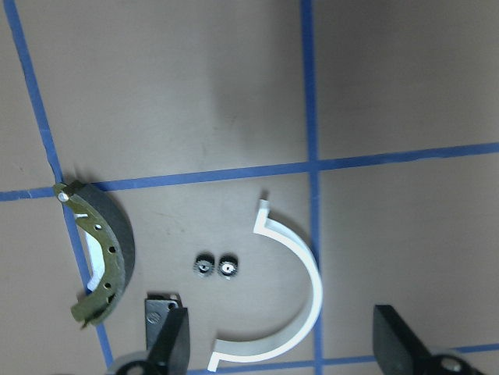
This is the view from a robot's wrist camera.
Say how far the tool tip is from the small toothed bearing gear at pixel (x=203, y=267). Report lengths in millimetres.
About 222 mm

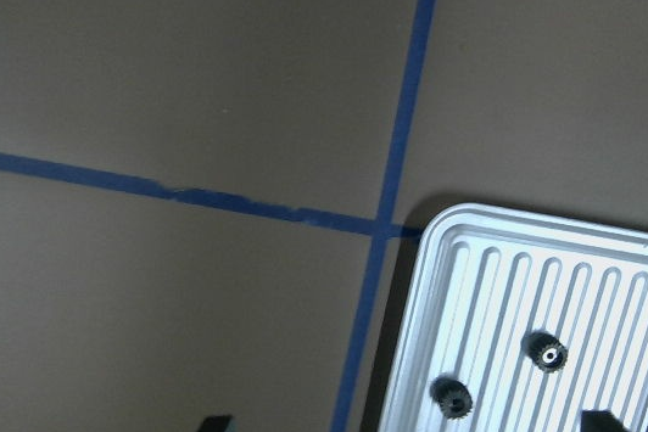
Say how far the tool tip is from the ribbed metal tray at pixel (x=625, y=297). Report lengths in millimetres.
About 259 mm

